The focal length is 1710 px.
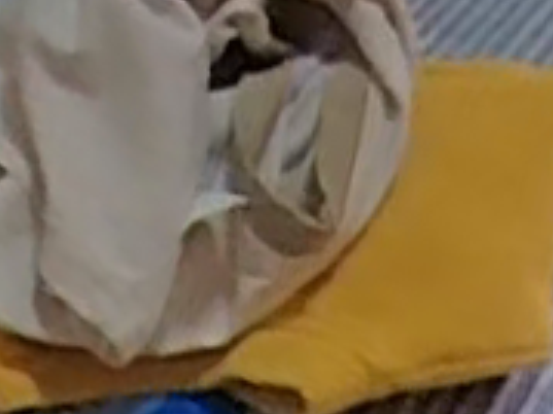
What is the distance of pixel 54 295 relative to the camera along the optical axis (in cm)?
50.8

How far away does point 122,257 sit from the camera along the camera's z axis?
1.700 ft

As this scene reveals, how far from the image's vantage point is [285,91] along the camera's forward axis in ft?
1.882

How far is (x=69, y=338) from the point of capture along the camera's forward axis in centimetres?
51.5

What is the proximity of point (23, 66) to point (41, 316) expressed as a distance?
83 mm

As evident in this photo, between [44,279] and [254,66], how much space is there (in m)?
0.119

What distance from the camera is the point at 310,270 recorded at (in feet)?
1.750

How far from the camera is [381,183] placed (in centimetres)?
54.2

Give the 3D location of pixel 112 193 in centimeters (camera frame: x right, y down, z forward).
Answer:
(-5.0, -0.4, 52.4)

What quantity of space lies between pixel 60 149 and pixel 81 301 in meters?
0.049

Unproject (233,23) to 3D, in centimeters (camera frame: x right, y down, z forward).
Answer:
(-1.4, -6.1, 57.3)

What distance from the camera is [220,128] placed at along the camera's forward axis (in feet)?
1.829

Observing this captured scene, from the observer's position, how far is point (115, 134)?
0.533 m

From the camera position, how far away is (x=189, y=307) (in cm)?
53.1

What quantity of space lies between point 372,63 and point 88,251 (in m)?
0.119

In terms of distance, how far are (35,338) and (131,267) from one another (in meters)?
0.036

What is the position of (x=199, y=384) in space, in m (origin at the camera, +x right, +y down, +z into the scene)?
(-0.024, 0.055, 0.535)
